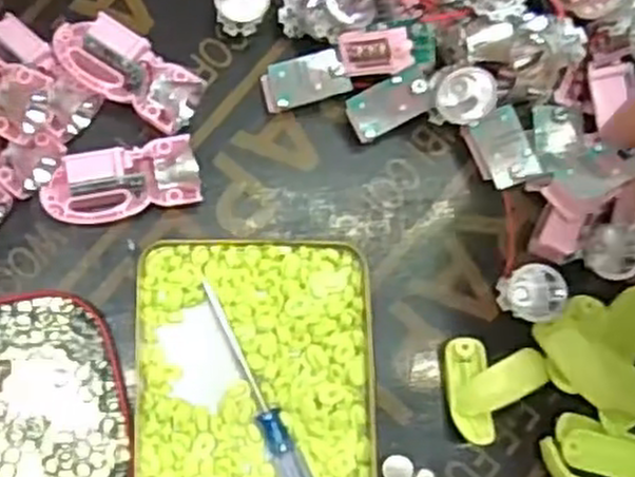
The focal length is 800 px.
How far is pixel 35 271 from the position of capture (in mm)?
334

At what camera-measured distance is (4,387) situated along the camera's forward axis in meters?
0.325

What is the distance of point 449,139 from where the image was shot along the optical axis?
375 mm

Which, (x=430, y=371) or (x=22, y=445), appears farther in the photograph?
(x=430, y=371)

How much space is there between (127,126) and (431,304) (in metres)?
0.154

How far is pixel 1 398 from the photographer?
0.324 meters

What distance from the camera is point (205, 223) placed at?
1.156 feet

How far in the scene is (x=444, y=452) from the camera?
35.2 centimetres

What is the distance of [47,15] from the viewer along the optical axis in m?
0.353

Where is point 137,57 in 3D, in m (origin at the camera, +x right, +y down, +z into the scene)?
(-0.078, -0.079, 0.339)

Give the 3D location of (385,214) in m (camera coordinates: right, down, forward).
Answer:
(0.027, -0.010, 0.364)

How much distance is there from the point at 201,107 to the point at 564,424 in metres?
0.198

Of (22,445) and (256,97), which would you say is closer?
(22,445)

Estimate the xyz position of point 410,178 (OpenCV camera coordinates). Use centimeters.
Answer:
(3.8, -2.6, 36.9)

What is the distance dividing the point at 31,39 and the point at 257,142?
0.110m

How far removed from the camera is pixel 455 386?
0.352 m

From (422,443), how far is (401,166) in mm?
119

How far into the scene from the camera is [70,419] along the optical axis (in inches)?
12.87

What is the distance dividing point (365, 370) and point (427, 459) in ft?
0.149

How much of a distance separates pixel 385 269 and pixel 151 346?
106mm
